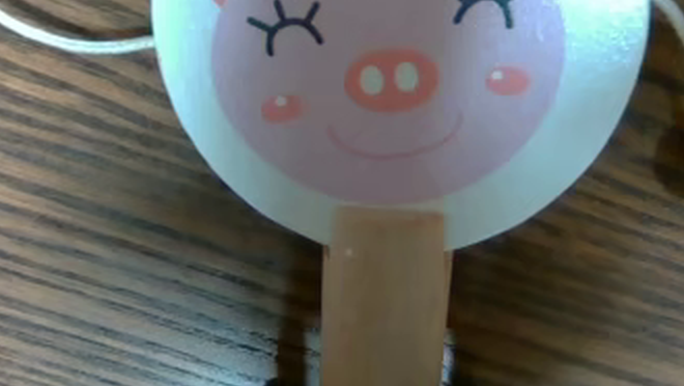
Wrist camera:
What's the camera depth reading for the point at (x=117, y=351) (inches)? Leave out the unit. 3.9
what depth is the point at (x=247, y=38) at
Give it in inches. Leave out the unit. 2.7
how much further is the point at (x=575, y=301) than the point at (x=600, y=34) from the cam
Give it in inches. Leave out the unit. 0.9
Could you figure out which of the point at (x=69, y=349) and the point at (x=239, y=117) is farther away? point at (x=69, y=349)
